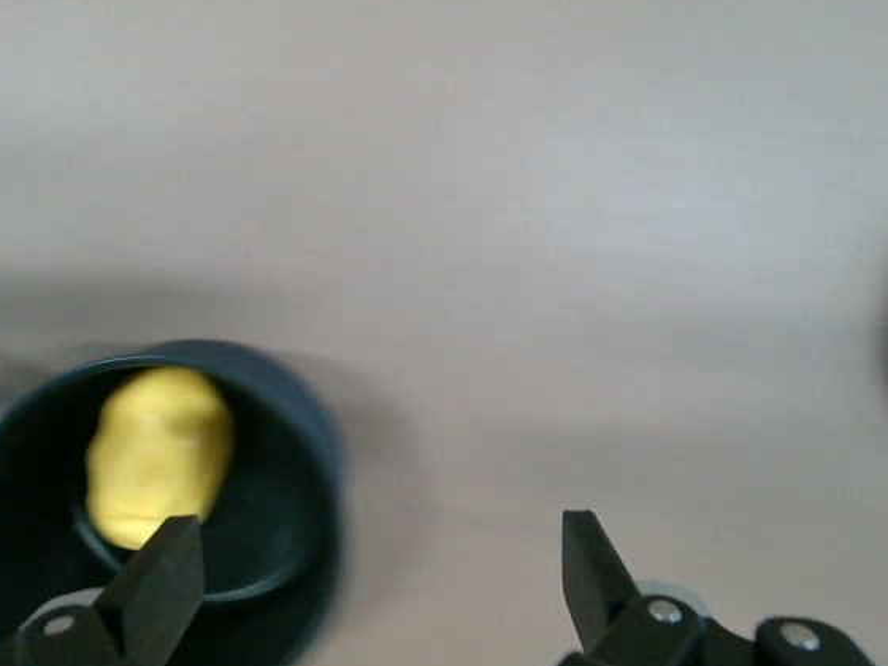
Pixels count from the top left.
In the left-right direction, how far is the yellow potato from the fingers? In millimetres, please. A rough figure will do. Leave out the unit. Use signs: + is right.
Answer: -111
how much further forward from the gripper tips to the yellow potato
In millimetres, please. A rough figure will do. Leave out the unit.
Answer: 121
